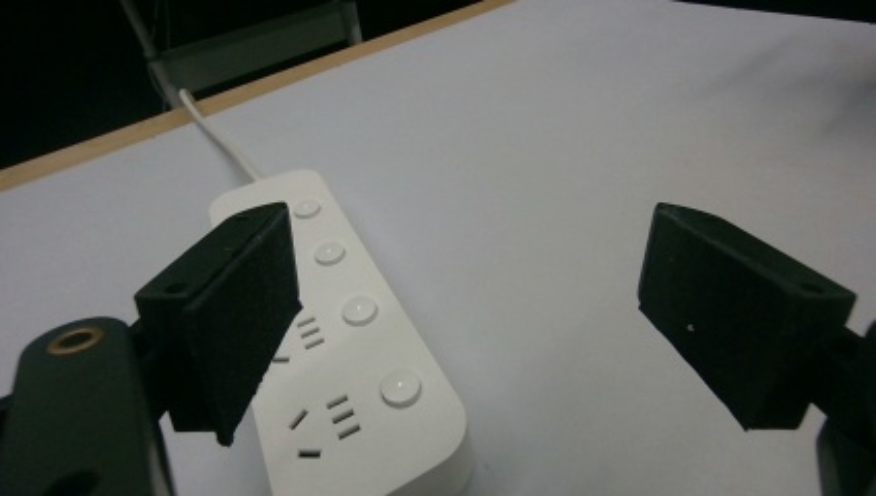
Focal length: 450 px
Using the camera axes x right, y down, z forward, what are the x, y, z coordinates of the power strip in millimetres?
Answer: (-27, 63, 157)
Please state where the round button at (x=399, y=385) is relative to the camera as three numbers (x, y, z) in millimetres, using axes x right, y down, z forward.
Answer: (-14, 51, 167)
